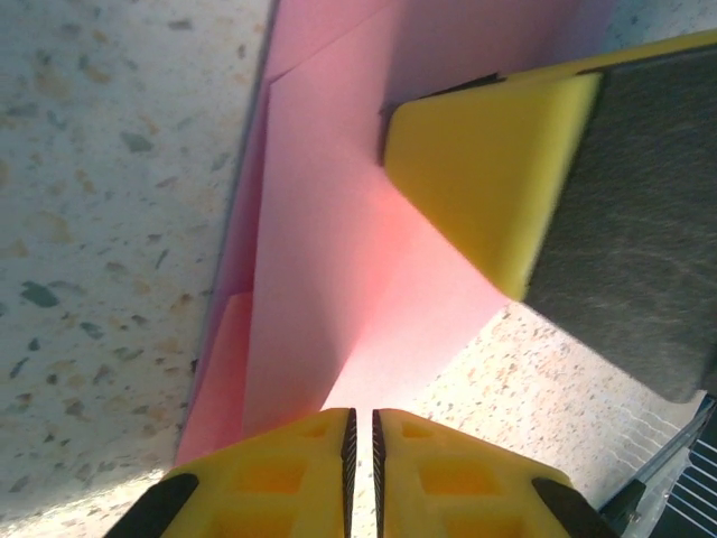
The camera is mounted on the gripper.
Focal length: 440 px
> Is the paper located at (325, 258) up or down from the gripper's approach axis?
You'd move up.
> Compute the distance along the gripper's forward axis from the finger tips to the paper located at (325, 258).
I'd say 1.6 cm.
